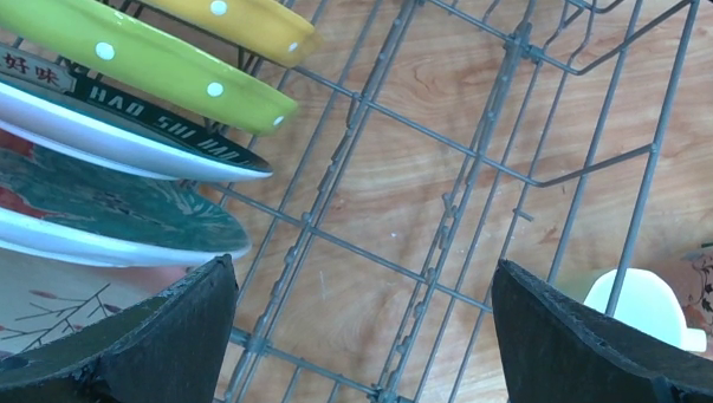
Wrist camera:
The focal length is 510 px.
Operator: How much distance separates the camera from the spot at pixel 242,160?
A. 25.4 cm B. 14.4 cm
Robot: A
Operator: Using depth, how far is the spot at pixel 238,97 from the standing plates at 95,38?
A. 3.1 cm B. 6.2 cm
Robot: B
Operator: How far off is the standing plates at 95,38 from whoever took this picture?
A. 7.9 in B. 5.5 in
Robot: A
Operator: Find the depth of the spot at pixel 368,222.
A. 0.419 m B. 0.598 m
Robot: A
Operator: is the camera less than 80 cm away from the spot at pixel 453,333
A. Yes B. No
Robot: A
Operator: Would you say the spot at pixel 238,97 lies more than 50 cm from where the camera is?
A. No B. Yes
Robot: A
